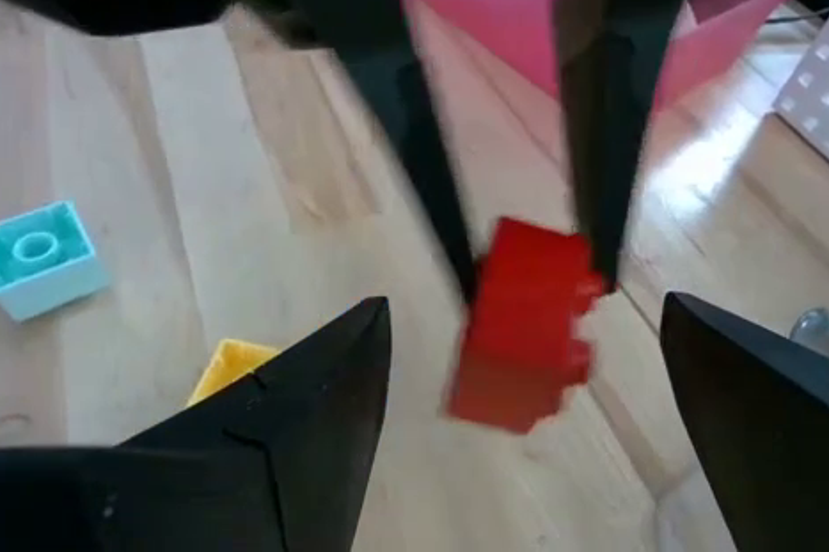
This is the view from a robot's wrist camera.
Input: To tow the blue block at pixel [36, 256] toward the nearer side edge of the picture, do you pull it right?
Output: no
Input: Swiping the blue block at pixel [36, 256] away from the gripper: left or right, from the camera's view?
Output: left
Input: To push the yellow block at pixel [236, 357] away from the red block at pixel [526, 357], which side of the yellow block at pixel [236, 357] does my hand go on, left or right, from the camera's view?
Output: right
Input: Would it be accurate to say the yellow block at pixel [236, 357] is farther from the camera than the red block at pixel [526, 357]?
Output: yes
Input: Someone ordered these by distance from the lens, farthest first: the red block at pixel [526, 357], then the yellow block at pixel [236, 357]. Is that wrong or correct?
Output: wrong
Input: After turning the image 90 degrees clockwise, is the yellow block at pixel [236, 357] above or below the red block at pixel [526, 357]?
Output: above
